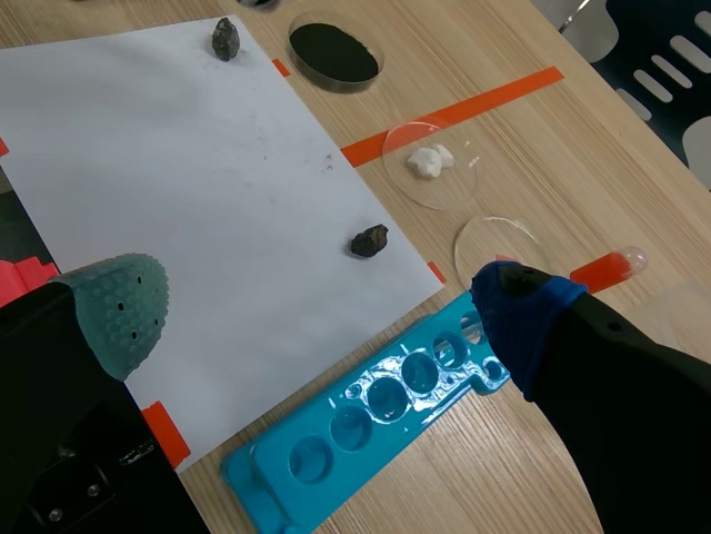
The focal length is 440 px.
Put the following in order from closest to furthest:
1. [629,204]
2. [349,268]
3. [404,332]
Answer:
[404,332] < [349,268] < [629,204]

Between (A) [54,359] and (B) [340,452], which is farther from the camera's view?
(B) [340,452]

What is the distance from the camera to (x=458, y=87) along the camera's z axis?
440 mm

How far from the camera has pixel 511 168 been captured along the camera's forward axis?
1.361ft

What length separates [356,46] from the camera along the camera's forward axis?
412 millimetres

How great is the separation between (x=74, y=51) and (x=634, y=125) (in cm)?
57.9

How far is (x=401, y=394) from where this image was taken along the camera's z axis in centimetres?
26.6

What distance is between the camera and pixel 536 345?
3.75 inches

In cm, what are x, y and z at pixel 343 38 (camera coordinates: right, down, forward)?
(-1.8, -21.5, 41.1)

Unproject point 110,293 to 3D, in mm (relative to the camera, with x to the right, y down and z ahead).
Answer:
(-54, 6, 92)

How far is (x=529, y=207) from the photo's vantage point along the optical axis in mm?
401

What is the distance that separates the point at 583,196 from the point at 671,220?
0.388 ft

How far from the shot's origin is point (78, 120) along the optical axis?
11.50 inches

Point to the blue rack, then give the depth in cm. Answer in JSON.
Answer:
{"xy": [378, 413], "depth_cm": 25.8}

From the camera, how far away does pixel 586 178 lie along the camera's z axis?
447 mm

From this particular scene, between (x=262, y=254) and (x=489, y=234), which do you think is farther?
(x=489, y=234)

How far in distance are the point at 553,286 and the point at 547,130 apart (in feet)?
1.393

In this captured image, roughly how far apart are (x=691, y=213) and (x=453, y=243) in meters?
0.325
